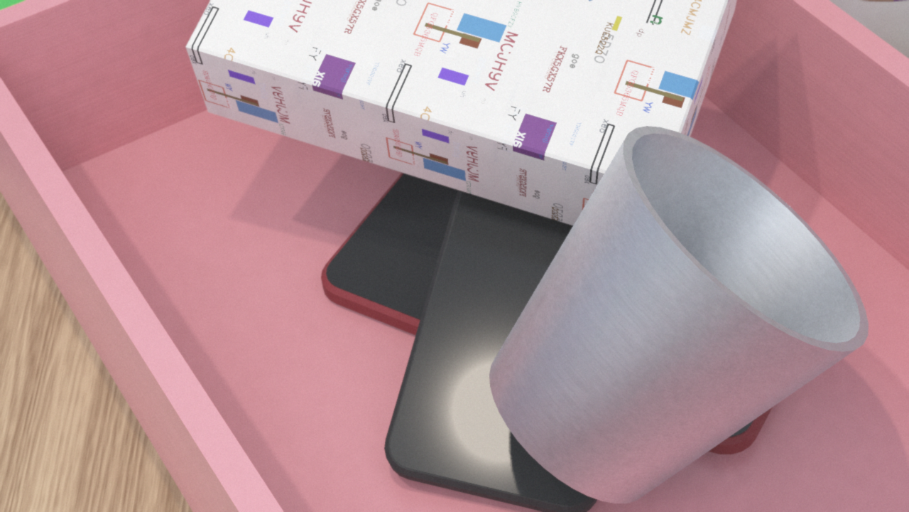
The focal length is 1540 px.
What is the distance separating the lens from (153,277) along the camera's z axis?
1.818 feet

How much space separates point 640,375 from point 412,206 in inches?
7.01

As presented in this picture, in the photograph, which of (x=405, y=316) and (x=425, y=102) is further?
(x=405, y=316)

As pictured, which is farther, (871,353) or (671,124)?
(871,353)

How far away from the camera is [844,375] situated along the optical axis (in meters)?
0.504

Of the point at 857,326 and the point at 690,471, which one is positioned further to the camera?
the point at 690,471

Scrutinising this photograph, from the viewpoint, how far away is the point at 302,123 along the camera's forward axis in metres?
0.502

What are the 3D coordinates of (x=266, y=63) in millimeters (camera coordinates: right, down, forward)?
(-58, -60, 480)

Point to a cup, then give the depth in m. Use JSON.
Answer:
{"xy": [662, 327], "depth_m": 0.391}

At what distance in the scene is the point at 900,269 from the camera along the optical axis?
53.4cm

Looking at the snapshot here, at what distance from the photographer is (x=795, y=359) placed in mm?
391

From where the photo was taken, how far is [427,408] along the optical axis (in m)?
0.483

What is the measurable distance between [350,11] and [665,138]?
11.5 centimetres

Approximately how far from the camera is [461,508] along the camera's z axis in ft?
1.566

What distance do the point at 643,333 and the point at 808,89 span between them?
0.181 metres

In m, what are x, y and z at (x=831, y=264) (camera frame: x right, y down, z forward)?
(0.108, 0.002, 0.441)

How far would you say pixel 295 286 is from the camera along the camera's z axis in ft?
1.794

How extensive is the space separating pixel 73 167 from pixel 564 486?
0.806 ft
